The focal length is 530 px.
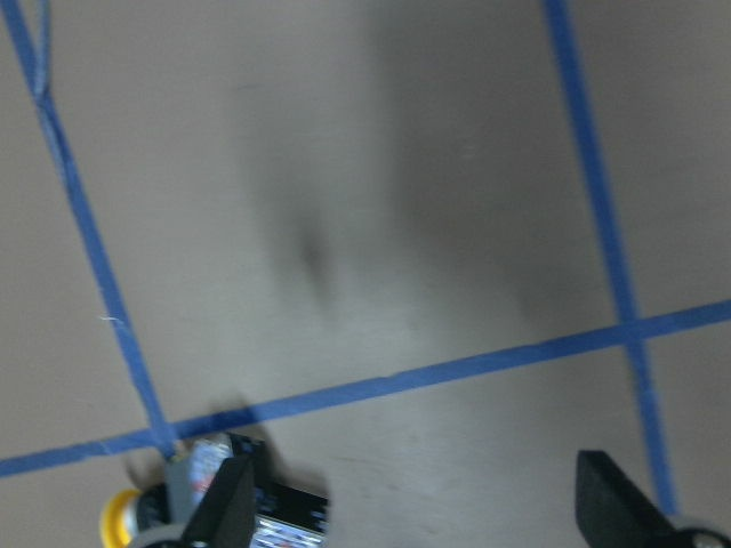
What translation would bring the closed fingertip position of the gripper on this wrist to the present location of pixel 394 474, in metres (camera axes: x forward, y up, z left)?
(0.112, -0.045, -0.001)

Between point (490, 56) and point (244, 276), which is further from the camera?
point (244, 276)

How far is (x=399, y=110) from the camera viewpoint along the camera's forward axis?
9.52 inches

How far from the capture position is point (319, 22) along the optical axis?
237 mm

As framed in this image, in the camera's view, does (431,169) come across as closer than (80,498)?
Yes

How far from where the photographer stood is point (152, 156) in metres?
0.252

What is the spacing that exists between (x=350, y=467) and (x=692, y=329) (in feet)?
0.594

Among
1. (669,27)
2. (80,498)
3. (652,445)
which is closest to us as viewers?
(669,27)

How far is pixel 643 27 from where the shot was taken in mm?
231

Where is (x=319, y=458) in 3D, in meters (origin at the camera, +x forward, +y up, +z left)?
(0.273, -0.094, 0.025)

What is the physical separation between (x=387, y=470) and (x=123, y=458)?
0.457 feet

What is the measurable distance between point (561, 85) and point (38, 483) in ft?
1.096

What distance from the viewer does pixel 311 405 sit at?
26.9cm

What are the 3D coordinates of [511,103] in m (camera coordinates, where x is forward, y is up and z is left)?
(0.239, 0.078, -0.064)

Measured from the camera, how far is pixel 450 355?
26.0 cm

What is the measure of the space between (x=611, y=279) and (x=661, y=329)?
35 millimetres

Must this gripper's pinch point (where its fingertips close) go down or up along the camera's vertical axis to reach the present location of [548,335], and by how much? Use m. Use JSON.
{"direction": "up", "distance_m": 0.029}

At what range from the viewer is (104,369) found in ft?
0.892

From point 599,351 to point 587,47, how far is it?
140 mm

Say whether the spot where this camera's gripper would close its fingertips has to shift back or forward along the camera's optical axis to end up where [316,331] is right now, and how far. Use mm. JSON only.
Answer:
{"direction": "forward", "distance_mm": 102}

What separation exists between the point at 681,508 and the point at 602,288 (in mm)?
123

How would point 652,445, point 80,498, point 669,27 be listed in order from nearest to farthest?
point 669,27, point 652,445, point 80,498

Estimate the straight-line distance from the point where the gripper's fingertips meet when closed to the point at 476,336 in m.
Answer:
0.109

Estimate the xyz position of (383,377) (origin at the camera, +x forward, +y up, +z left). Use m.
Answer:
(0.264, -0.051, -0.007)

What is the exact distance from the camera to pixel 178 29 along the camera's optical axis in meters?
0.241

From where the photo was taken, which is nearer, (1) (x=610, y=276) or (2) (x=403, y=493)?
(1) (x=610, y=276)

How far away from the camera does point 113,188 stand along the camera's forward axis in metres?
0.255
